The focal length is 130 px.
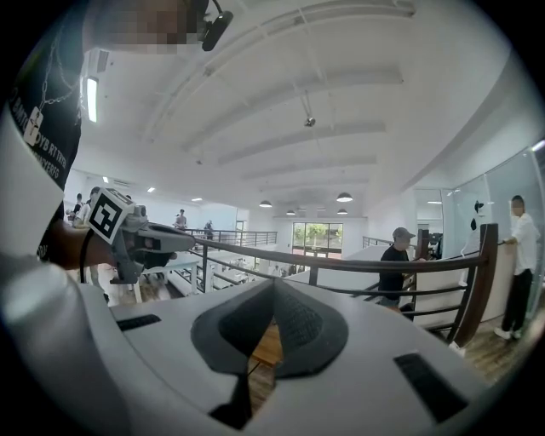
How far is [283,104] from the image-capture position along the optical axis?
2.07 meters

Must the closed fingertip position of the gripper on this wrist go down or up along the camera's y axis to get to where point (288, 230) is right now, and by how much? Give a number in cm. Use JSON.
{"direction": "down", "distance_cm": 81.5}

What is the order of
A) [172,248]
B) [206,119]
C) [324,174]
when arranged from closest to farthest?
[172,248] → [206,119] → [324,174]

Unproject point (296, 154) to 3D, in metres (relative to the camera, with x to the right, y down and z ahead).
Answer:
(0.822, -2.190, 4.263)

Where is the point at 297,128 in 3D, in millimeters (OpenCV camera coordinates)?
(645, -2366, 3026)

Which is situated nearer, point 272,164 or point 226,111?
point 226,111

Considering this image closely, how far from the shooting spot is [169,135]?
9.426ft

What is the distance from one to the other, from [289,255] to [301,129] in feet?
11.23

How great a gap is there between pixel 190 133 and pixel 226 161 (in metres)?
1.83

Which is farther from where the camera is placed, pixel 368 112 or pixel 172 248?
pixel 368 112

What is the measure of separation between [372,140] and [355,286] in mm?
3838

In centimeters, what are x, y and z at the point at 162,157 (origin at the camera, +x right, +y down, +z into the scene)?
(-433.4, -227.5, 382.3)

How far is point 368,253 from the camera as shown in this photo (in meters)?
1.91

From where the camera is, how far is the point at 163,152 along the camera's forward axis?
353.6 cm

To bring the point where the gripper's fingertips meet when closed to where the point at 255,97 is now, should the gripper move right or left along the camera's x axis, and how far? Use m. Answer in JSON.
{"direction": "left", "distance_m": 0.374}

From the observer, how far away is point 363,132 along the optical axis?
2559 mm

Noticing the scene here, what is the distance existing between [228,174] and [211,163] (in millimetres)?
1158

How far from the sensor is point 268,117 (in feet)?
8.89

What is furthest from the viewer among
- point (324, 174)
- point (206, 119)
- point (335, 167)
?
point (324, 174)

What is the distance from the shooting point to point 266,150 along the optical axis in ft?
12.77

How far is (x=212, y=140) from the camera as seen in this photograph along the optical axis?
3.59m

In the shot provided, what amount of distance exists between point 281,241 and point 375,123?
704.7cm

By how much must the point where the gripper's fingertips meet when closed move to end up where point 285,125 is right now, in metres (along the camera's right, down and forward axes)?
(0.325, -2.430, 2.847)

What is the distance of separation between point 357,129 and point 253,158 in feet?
11.76

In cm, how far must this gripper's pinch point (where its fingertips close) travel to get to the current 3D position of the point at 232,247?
137.1

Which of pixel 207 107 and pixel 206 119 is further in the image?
pixel 206 119

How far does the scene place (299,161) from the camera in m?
4.70
